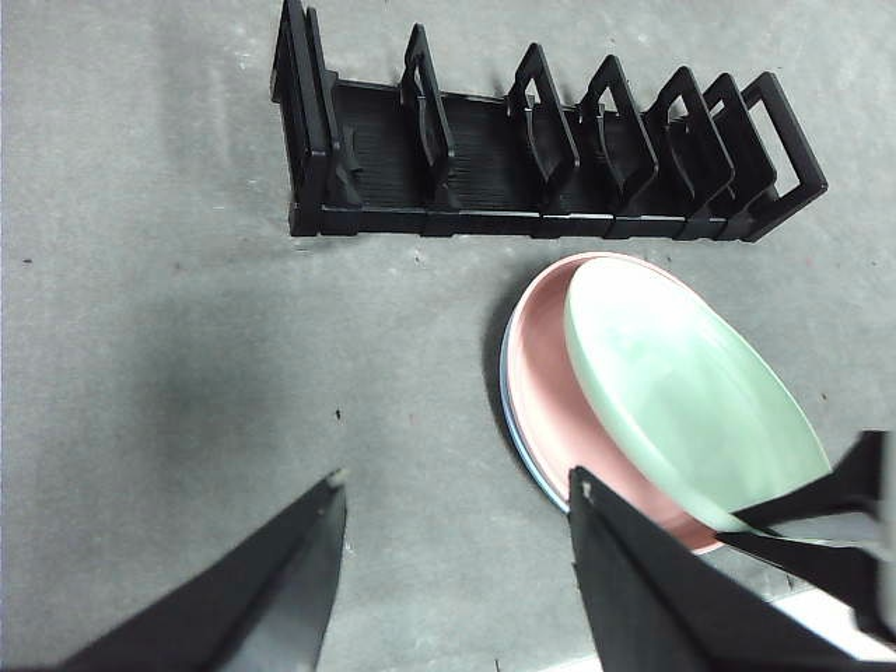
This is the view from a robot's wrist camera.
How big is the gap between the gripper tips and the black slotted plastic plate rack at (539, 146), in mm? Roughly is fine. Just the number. 383
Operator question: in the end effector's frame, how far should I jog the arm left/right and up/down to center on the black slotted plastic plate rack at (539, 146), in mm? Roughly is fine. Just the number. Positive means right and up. (58, 39)
